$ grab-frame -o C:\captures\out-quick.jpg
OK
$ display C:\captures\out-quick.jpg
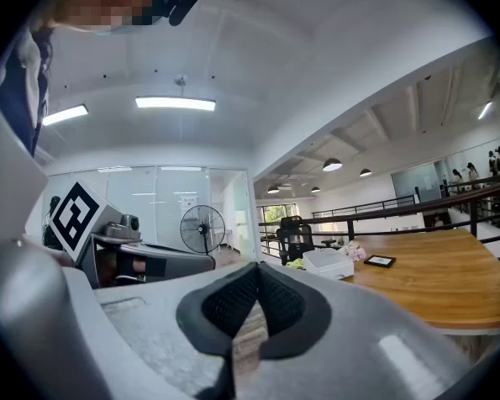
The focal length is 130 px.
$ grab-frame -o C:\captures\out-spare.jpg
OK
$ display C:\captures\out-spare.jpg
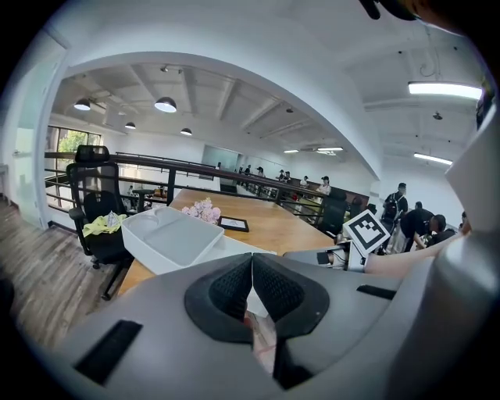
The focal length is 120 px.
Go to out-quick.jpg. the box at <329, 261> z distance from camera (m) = 0.5
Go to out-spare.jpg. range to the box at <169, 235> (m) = 0.3
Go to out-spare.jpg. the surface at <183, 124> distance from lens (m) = 4.6
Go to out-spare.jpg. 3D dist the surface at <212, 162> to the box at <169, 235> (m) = 6.4
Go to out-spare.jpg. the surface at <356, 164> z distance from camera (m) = 4.1
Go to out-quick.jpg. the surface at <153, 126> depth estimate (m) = 2.3
